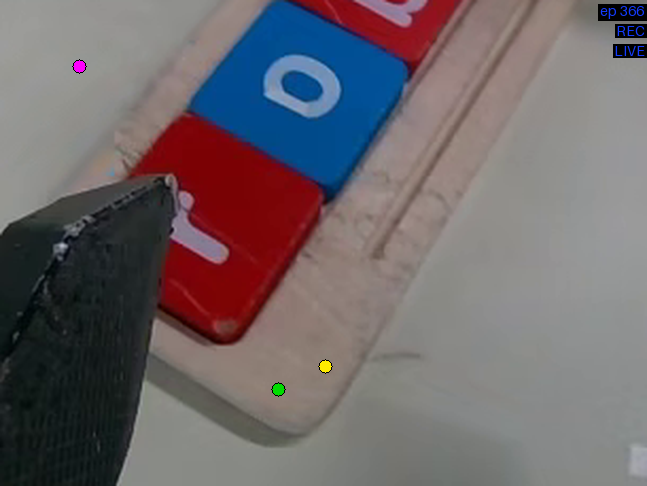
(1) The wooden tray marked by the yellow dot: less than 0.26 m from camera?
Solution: Yes.
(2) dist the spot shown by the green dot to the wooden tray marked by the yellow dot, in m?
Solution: 0.008 m.
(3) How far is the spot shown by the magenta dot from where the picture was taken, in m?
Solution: 0.156 m.
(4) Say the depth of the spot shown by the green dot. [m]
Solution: 0.140 m.
